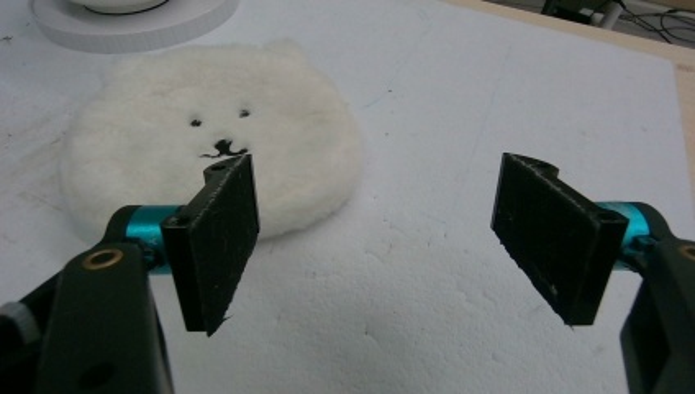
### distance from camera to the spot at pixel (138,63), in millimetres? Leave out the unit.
199

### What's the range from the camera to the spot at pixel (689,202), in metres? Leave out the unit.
0.195

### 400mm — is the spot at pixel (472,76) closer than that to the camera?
Yes

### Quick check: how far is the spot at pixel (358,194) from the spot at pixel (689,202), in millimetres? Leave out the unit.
182

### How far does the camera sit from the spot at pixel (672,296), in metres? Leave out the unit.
0.061

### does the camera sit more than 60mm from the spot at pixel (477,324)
Yes

